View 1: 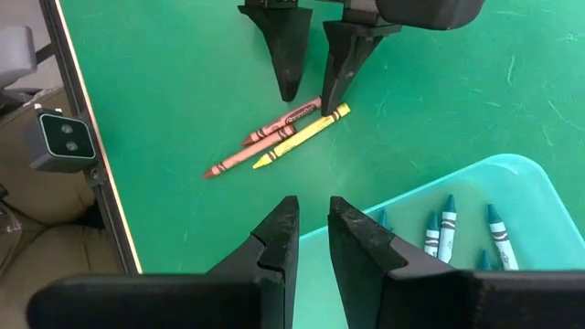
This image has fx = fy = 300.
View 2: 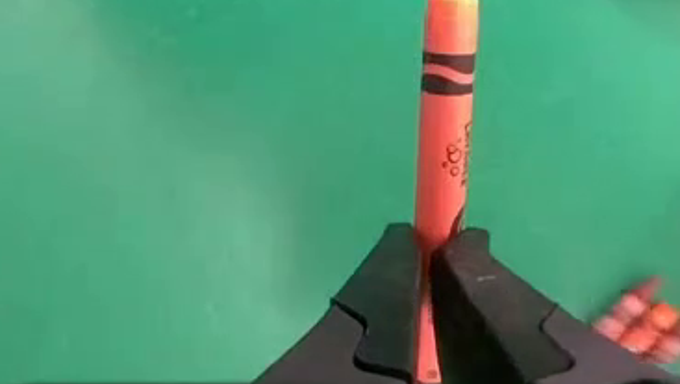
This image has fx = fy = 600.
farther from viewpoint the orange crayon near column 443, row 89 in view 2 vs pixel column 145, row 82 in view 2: Pixel column 145, row 82 in view 2
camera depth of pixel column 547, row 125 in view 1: 20.4 centimeters
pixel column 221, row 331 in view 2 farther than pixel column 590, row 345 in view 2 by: 18.8 centimeters
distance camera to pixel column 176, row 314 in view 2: 25.6 centimeters
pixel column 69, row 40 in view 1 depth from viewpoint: 32.4 centimeters
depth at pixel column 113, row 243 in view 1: 28.3 centimeters
